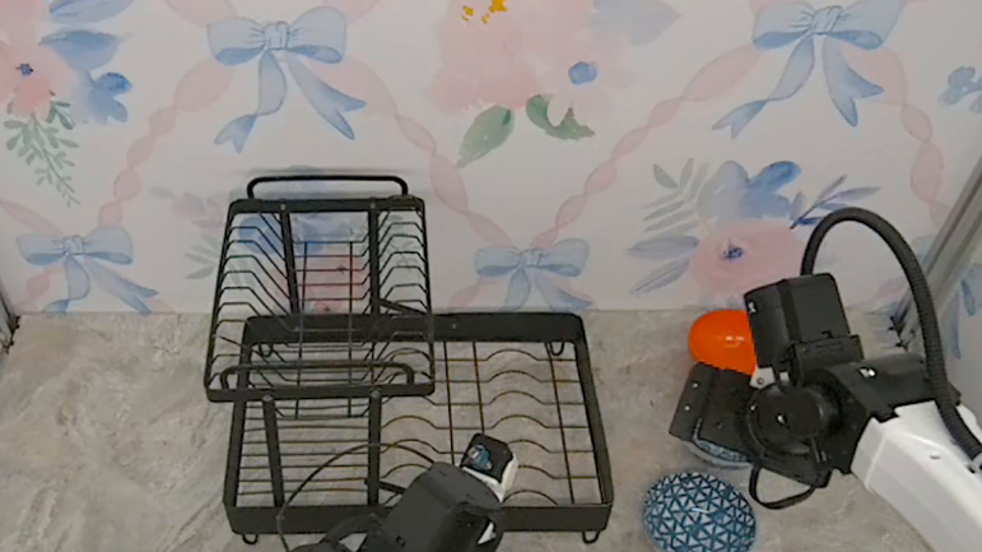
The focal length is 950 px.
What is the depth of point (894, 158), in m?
1.077
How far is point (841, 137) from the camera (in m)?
1.053
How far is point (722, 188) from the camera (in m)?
1.110
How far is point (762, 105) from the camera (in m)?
1.028
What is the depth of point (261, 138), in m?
1.061
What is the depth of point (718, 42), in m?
0.978
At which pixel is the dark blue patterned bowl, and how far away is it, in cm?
(697, 522), 102.2 cm
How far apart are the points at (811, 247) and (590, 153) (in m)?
0.385
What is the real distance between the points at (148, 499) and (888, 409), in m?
0.755
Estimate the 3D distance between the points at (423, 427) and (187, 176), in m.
0.399
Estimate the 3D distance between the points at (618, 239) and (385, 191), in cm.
33.6
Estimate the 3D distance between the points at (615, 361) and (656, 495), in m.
0.237
